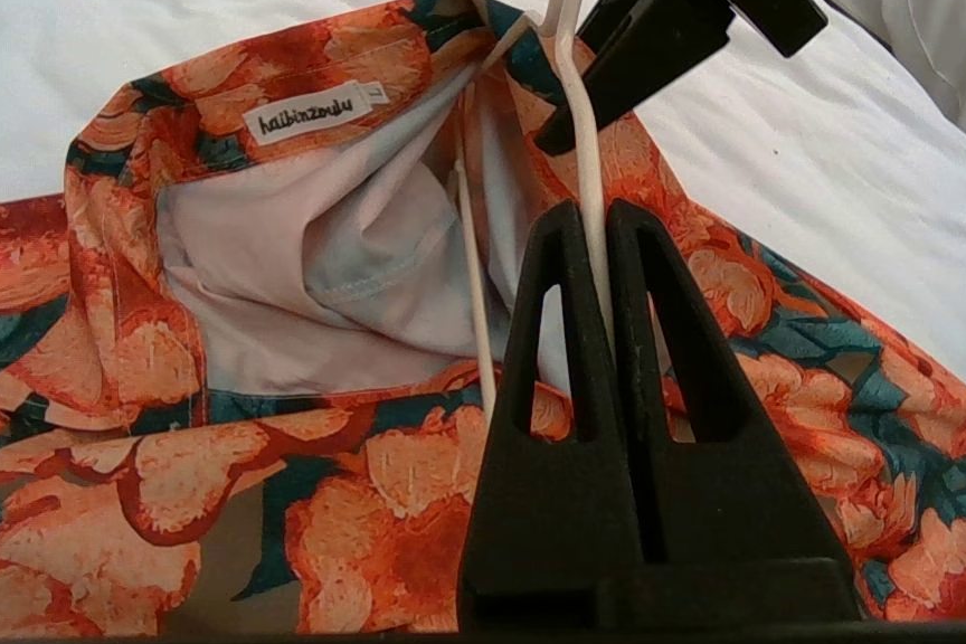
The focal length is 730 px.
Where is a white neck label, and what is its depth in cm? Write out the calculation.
Location: (305, 115)
Edges: (248, 129), (385, 93)
Size in pixels = √((385 − 248)² + (129 − 93)²) = 142 px
True size ≈ 5.6 cm
Distance from the camera = focal length × true size ÷ size in pixels = 730 × 5.6 ÷ 142 = 28.8 cm
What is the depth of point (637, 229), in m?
0.11
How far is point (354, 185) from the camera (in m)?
0.28
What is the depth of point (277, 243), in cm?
27.5
